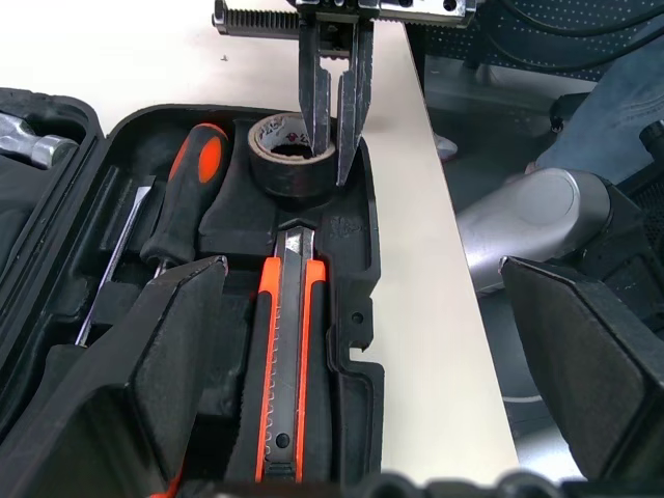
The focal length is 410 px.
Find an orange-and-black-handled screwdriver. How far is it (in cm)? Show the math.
Position in the image: (199, 166)
Edges: (165, 193), (207, 208)
Size in the image = sqrt((207 - 165)**2 + (208 - 193)**2) = 45 px
Physical size ~ 2.2 cm
Depth = focal length * physical size / size in the image = 410 * 2.2 / 45 = 20.0 cm
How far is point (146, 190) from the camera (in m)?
0.208
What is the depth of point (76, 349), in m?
0.156
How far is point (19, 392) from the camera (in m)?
0.147
